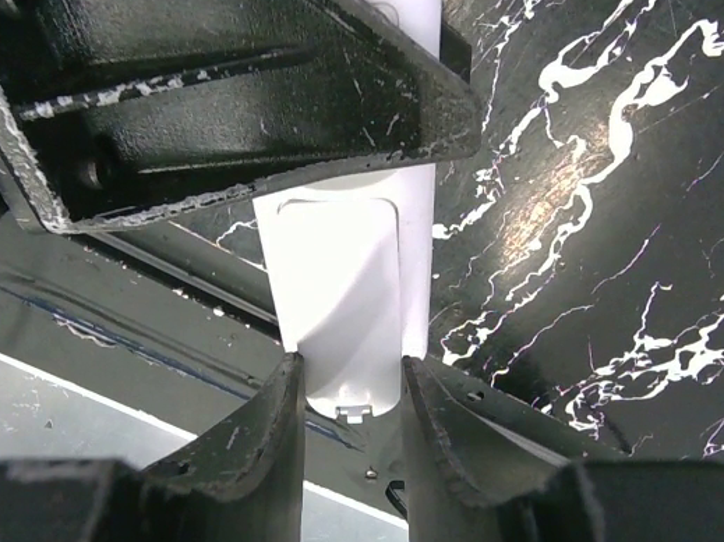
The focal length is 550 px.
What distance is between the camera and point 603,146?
283 mm

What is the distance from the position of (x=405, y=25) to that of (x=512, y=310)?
26.4 centimetres

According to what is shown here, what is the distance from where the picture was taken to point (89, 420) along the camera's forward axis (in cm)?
41.3

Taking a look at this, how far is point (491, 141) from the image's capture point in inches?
11.21

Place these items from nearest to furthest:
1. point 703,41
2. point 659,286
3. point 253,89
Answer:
point 253,89
point 703,41
point 659,286

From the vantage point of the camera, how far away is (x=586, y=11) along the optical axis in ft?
0.82

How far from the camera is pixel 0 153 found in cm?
9.0

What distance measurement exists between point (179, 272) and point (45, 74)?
26.3 centimetres

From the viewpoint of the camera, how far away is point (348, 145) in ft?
0.35

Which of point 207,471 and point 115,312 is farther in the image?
point 115,312

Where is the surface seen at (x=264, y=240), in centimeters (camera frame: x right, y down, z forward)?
(-2.3, -0.7, 12.7)

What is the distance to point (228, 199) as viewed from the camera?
105 mm

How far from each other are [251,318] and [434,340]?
121mm

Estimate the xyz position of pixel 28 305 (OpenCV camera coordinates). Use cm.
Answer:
(-22.0, 2.3, 35.8)

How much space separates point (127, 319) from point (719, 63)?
363 mm

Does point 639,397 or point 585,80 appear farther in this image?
point 639,397

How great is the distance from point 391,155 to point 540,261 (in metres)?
0.24

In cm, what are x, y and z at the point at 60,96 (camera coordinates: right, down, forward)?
(-4.9, -2.8, 9.0)

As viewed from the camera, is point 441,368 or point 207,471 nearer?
point 207,471

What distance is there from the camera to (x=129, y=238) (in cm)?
33.6

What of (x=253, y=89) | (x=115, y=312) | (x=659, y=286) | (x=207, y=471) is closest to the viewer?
(x=207, y=471)

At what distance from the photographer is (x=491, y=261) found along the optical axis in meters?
0.32

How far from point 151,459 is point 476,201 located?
328 millimetres
